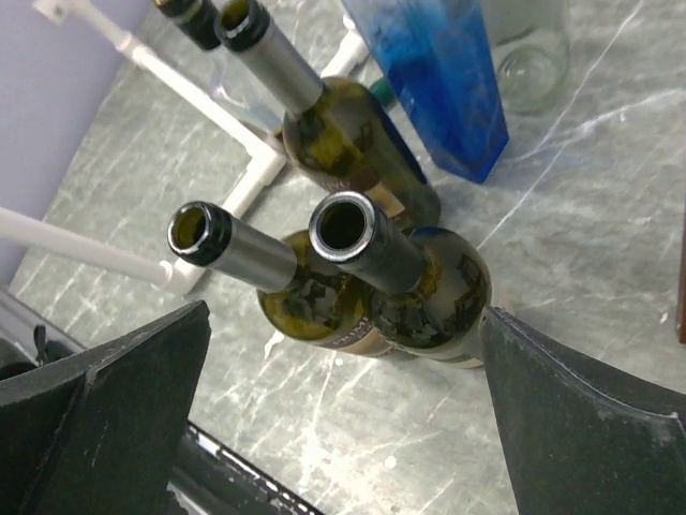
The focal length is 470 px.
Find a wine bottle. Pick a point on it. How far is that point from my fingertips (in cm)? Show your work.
Where the fingertips would meet: at (342, 314), depth ≈ 14.9 cm
Wine bottle: at (346, 147), depth ≈ 31.1 cm
Forward = object depth - fingertip depth = 31.1 - 14.9 = 16.2 cm
Right of the fingertips ≈ -0.3 cm
Down from the fingertips ≈ -9.1 cm
Total distance = √(forward² + right² + down²) = √(16.2² + (-0.3)² + (-9.1)²) = 18.6 cm
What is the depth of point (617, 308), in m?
0.39
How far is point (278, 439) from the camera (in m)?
0.48
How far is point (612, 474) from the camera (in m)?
0.07
